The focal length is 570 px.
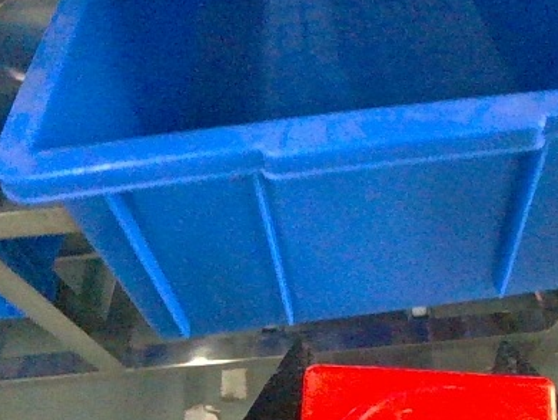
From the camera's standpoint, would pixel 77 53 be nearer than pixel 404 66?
Yes

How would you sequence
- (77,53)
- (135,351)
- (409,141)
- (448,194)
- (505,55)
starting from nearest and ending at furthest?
(409,141), (448,194), (77,53), (505,55), (135,351)

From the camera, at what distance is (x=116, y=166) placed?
0.253 metres

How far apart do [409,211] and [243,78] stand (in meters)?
0.349

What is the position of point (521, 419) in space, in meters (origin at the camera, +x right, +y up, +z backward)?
(0.028, -0.024, -0.062)

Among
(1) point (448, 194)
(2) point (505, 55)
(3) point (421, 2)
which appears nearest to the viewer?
(1) point (448, 194)

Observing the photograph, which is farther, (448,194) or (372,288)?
(372,288)

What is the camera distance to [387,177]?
0.265 m

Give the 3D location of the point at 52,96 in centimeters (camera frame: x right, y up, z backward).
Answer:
(-10.9, 5.5, -29.6)

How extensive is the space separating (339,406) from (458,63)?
55.5 cm

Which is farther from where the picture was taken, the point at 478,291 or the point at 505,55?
the point at 505,55

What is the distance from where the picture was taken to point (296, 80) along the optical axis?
58.1 centimetres

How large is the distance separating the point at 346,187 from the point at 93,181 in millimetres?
111

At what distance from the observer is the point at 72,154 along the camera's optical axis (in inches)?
10.27

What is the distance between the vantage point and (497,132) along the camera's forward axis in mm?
237

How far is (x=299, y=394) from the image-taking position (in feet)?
0.235

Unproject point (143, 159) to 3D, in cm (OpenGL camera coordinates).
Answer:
(-5.6, 2.1, -25.2)

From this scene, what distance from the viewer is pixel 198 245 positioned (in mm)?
301

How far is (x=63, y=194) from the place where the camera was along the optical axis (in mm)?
261

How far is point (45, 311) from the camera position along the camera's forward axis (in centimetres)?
68.8

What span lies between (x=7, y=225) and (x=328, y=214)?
349 mm

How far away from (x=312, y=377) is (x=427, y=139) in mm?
184

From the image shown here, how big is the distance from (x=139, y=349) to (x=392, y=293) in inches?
24.39
